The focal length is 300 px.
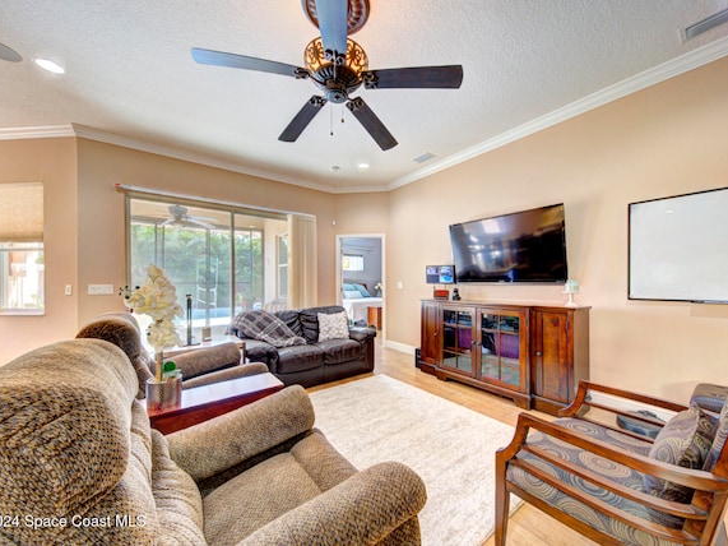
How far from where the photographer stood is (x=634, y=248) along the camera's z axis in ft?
8.22

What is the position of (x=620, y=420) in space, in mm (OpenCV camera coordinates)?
(1899, 1089, 2135)

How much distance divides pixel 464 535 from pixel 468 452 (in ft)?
2.35

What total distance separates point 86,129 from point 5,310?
2.20 meters

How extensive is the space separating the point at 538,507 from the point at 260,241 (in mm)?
4724

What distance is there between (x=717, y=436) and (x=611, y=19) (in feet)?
8.08

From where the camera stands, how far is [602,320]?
2.73 meters

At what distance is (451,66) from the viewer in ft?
5.56

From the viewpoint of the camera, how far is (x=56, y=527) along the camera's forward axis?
1.58 ft

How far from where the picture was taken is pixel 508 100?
2.81m

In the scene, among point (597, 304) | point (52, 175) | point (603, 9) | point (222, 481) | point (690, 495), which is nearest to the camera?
point (690, 495)

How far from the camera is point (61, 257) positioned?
3.53 m

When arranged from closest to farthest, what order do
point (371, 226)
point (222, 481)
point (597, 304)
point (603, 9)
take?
1. point (222, 481)
2. point (603, 9)
3. point (597, 304)
4. point (371, 226)

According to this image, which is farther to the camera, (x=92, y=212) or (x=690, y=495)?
(x=92, y=212)

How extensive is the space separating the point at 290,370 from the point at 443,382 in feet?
5.98

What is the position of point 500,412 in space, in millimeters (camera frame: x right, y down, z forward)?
(1292, 1315, 2784)

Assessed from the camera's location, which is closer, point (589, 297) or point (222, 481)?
point (222, 481)

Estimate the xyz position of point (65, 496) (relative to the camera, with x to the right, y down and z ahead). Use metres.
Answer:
(-0.44, 0.33, 0.48)

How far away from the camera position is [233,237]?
4.66m

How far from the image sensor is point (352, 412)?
9.33 feet

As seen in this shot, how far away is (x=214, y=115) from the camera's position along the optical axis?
10.5 ft

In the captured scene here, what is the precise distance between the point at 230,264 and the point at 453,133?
11.7ft
